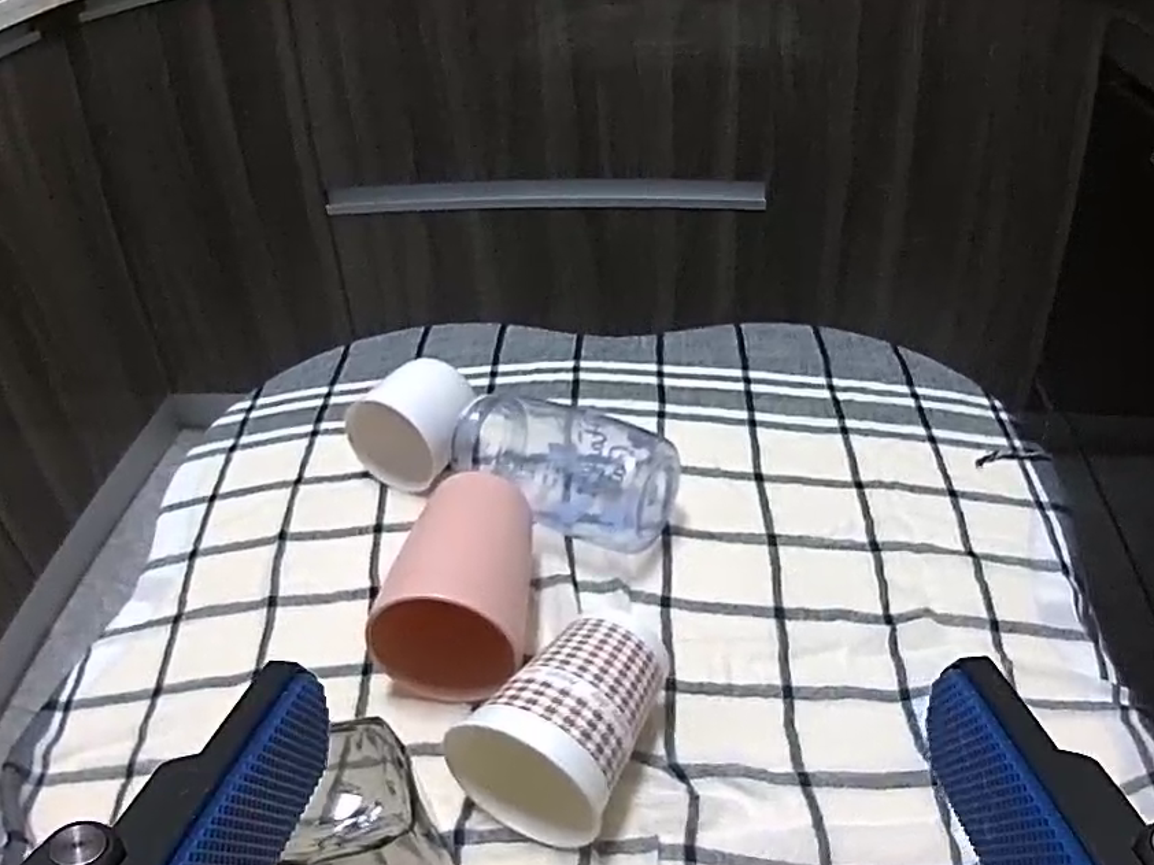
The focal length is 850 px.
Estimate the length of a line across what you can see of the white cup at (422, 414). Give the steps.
Actual size ≈ 8.8 cm
Edge pixels: (366, 471), (461, 376)
Size in the image = sqrt((461 - 366)^2 + (471 - 376)^2) = 134 px
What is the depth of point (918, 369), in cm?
62.0
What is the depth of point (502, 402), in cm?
49.9
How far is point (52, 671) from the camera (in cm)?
97.7
